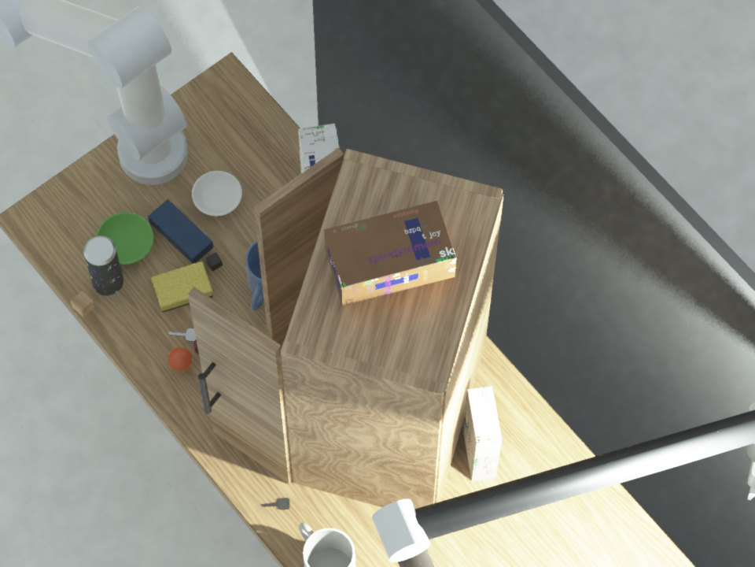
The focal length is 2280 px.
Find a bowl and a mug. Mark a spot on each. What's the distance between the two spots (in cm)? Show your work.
Bowl: at (128, 235), depth: about 388.1 cm
Mug: at (326, 548), depth: about 366.1 cm
Difference in the image plane: about 61.2 cm
Depth difference = 388.1 - 366.1 = 22.0 cm
Total distance = sqrt(difference in the image plane^2 + depth difference^2) = sqrt(61.2^2 + 22.0^2) = 65.0 cm
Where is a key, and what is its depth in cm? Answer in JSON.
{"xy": [187, 335], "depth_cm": 380.9}
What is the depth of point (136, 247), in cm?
387.2
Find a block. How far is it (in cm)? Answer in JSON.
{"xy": [82, 303], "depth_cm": 380.6}
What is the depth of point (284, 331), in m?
3.711
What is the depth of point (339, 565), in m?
3.650
